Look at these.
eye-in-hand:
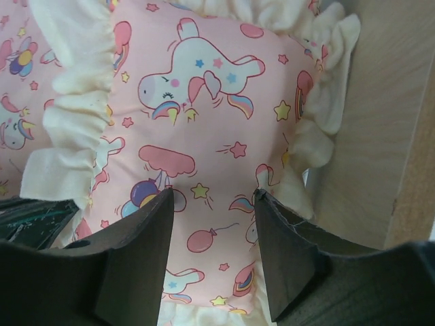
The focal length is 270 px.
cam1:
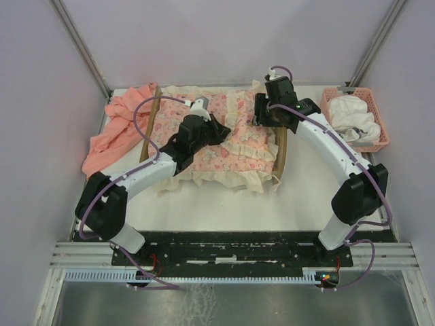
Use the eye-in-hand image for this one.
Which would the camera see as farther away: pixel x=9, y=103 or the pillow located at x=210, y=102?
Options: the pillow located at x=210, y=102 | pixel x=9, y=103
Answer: pixel x=9, y=103
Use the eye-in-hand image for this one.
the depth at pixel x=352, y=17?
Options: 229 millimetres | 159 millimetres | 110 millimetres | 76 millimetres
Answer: 159 millimetres
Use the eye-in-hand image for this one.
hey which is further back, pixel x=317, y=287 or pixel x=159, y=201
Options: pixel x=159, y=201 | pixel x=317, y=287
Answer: pixel x=159, y=201
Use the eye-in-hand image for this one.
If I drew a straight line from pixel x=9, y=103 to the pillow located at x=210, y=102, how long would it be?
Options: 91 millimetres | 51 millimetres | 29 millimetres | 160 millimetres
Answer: 160 millimetres
